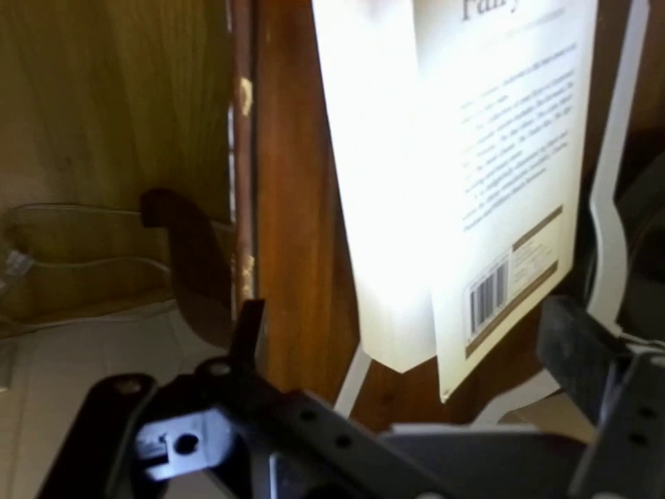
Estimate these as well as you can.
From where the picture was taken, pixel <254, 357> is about 124 millimetres away.
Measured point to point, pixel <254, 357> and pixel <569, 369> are 89 millimetres apart.
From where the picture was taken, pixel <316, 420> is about 90 millimetres away.
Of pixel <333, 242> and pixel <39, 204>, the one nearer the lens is pixel <333, 242>.
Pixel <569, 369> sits 146 millimetres from the camera.
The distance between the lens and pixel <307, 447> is 83 millimetres.
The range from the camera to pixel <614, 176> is 267 millimetres.
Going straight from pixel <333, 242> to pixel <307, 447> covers 161 millimetres.
